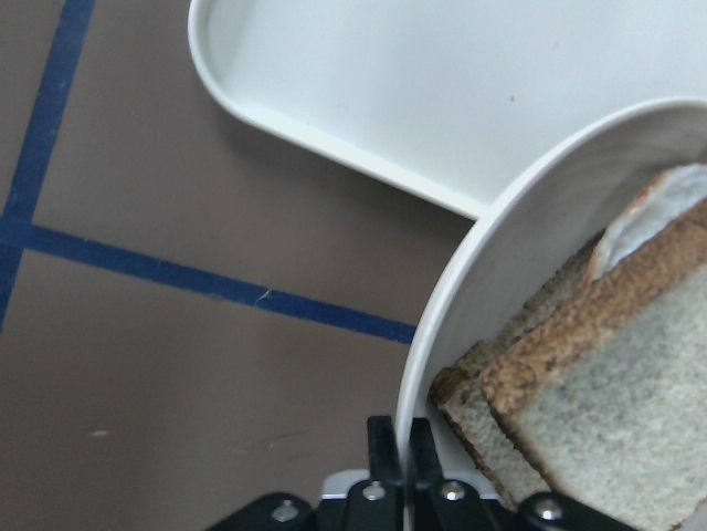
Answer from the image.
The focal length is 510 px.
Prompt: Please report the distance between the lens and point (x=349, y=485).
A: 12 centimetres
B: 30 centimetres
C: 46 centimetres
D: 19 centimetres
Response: A: 12 centimetres

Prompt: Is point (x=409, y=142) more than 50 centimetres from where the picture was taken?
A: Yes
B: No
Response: B: No

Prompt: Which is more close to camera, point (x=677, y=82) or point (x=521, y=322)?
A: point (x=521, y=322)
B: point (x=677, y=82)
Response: A: point (x=521, y=322)

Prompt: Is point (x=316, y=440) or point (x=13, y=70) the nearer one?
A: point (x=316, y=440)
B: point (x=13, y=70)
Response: B: point (x=13, y=70)

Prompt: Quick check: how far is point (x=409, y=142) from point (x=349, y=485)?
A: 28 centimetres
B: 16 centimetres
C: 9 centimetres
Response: B: 16 centimetres

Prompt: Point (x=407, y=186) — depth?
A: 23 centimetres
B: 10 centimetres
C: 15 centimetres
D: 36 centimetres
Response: A: 23 centimetres

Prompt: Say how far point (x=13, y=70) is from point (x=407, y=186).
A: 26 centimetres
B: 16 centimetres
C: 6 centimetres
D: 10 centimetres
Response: B: 16 centimetres

